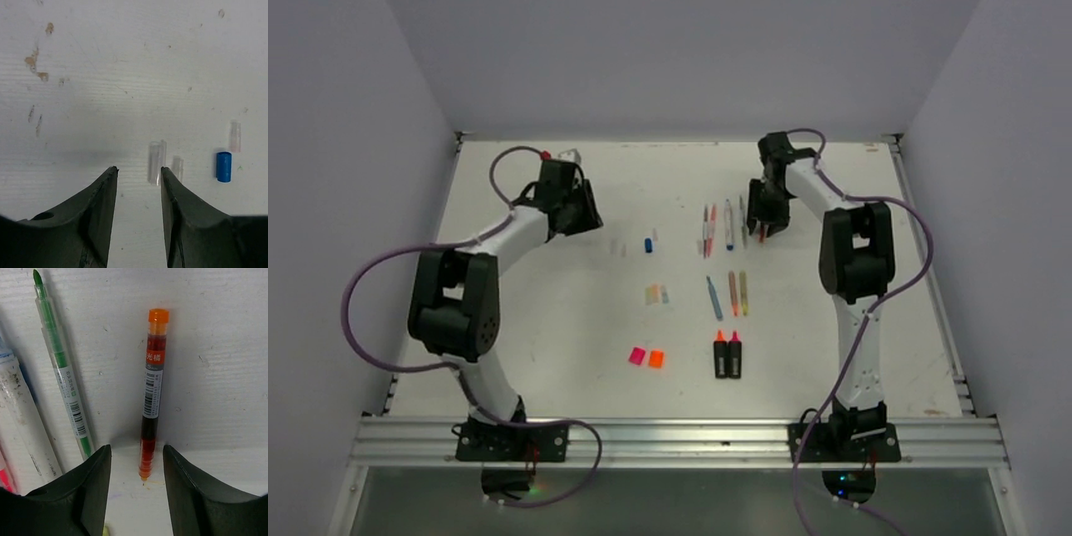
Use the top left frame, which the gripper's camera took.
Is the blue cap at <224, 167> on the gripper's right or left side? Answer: Right.
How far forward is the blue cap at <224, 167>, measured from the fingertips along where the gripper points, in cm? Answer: 4.9 cm.
